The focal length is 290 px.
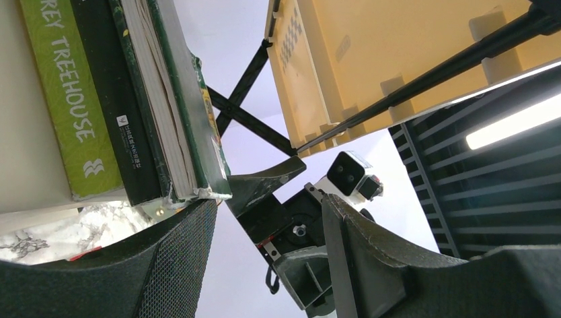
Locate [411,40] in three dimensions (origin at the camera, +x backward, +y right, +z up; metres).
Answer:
(-0.183, 0.082, 0.075)

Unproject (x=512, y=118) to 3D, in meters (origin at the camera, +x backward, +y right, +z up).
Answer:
(-1.806, 1.460, 0.251)

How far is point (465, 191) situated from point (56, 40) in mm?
2837

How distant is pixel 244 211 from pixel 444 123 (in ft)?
8.573

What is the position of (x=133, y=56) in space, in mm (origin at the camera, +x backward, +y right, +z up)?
(-114, -58, 40)

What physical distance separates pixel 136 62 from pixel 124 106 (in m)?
0.018

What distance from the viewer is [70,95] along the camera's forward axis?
12.4cm

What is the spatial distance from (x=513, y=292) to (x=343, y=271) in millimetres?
73

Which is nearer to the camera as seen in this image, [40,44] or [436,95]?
[40,44]

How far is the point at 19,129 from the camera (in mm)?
104

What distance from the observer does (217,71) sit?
2.630 feet

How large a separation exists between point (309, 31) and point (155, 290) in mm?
313

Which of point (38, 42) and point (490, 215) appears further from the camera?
point (490, 215)

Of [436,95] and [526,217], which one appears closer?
[436,95]

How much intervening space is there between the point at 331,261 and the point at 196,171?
0.067m

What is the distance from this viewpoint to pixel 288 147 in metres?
0.549

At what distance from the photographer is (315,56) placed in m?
0.321

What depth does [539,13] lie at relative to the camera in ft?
0.344

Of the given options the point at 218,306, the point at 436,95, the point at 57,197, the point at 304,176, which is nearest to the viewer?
the point at 57,197

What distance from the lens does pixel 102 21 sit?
0.118 meters

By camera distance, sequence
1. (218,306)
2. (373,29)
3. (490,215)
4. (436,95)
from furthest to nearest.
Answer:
(490,215) → (218,306) → (373,29) → (436,95)

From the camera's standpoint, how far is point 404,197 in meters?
1.097

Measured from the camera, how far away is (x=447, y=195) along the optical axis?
8.607 feet
